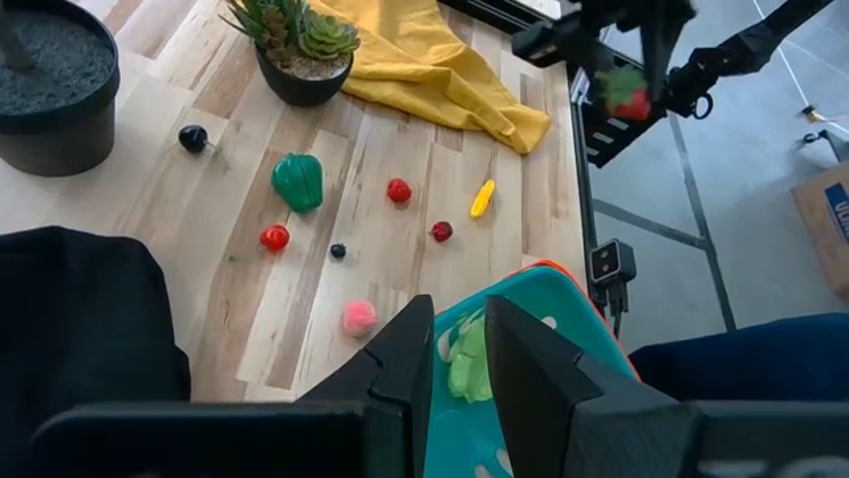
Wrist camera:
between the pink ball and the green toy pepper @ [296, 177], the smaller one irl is the pink ball.
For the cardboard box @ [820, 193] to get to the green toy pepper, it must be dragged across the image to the left.
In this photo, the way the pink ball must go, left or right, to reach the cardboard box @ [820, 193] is right.
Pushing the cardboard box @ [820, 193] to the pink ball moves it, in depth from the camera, closer
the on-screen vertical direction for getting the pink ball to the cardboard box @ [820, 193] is up
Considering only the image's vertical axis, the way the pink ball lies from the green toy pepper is down.
